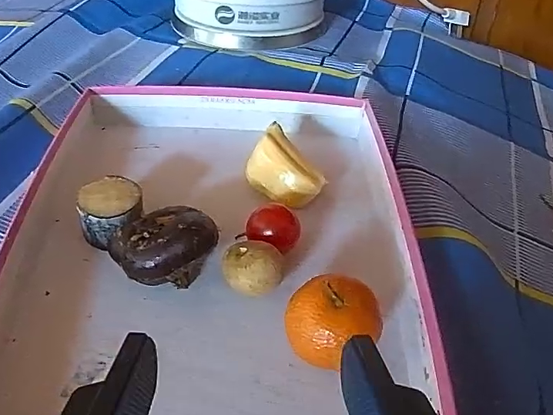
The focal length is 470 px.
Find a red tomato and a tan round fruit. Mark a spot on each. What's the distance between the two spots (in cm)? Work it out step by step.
Red tomato: at (272, 227), depth ≈ 22.6 cm
Tan round fruit: at (251, 267), depth ≈ 20.5 cm
Gap in the image plane ≈ 2.0 cm
Depth gap = 22.6 − 20.5 = 2.1 cm
Distance = √(gap in the image plane² + depth gap²) = √(2.0² + 2.1²) = 2.9 cm
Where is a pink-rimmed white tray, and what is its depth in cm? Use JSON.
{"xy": [369, 229], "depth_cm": 25.4}
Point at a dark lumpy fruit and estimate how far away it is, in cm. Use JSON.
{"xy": [164, 244], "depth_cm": 19.9}
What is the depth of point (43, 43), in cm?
38.7
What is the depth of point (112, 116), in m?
0.307
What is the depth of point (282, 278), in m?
0.212
